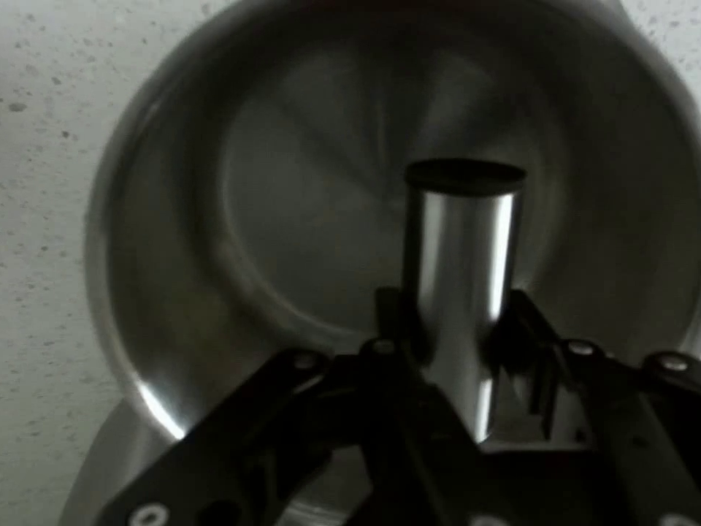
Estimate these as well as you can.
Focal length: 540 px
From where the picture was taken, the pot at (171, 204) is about 8 inches away.
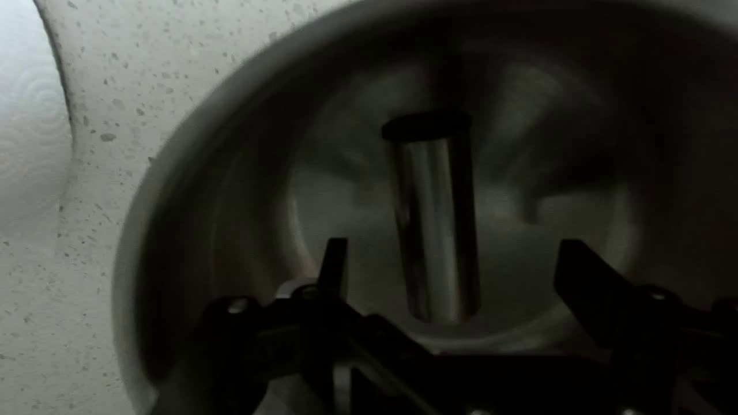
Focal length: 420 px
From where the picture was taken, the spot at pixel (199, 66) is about 7 inches away.
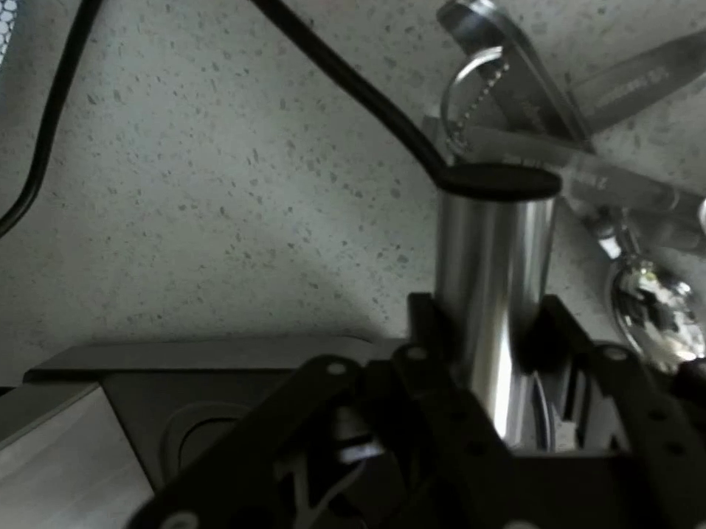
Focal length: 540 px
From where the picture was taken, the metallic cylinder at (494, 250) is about 5 inches away.
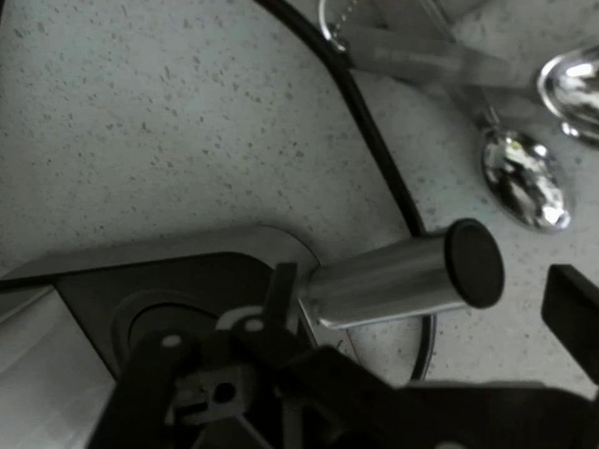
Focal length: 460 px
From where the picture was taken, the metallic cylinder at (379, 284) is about 7 inches away.
